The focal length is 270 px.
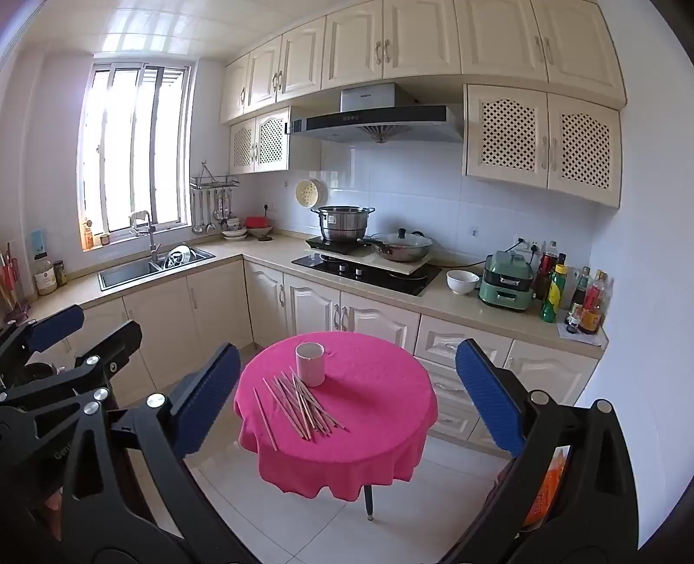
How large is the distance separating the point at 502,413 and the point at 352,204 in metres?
1.770

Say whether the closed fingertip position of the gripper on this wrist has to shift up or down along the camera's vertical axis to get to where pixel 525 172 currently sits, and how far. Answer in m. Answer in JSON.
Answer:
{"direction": "up", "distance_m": 0.430}

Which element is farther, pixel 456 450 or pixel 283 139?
pixel 283 139

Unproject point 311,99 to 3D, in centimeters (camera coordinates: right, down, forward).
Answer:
(-22.5, -99.5, 135.0)

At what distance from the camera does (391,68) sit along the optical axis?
0.966 m

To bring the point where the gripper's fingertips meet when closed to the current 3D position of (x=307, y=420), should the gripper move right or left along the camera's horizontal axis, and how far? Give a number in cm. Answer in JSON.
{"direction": "left", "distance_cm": 10.4}

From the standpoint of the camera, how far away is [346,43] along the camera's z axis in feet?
3.385

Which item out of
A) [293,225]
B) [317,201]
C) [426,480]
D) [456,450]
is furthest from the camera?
[293,225]

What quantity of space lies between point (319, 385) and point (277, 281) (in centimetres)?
91.8

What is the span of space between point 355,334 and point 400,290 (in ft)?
1.050

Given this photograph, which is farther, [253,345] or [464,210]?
[253,345]

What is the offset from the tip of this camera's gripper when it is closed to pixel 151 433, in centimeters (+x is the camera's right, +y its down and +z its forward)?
(-5.8, 1.1, -8.0)

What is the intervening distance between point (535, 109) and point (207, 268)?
74.87 inches

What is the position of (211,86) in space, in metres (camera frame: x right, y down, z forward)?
(-1.122, -1.463, 1.589)

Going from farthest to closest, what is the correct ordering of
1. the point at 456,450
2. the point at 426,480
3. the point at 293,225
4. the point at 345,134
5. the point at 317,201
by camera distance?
1. the point at 293,225
2. the point at 317,201
3. the point at 345,134
4. the point at 456,450
5. the point at 426,480

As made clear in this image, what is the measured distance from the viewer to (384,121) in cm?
100.4

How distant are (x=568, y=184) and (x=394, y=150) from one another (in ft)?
3.356

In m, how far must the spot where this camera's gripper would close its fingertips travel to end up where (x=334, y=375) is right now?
0.696

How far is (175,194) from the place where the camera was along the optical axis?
1.748 meters

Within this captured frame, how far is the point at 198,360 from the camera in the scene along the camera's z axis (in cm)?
148.5

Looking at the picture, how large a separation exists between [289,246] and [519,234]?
147.2 centimetres

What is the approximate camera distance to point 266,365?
0.780 m

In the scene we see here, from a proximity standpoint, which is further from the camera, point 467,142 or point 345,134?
point 345,134

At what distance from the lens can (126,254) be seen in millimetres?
1393

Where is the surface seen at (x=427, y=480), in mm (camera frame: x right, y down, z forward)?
(368, 1006, 917)

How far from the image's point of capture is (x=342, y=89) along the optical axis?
46.61 inches

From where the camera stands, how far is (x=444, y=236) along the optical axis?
1.472 metres
